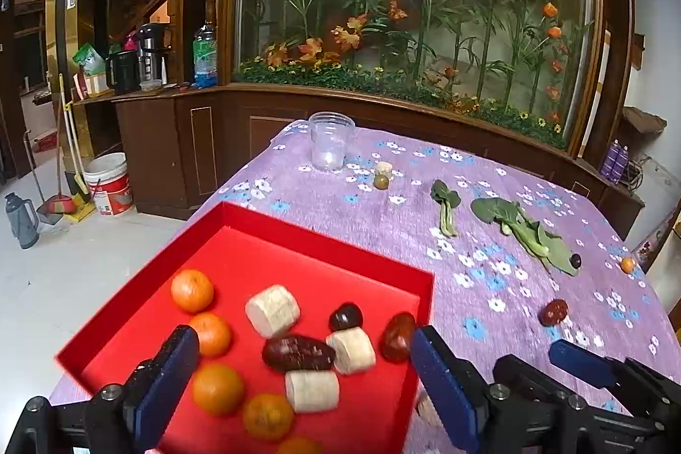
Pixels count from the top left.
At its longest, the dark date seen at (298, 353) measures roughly 49 mm.
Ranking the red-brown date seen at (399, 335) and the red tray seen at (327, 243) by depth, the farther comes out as the red tray.
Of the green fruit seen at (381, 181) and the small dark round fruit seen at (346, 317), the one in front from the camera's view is the small dark round fruit.
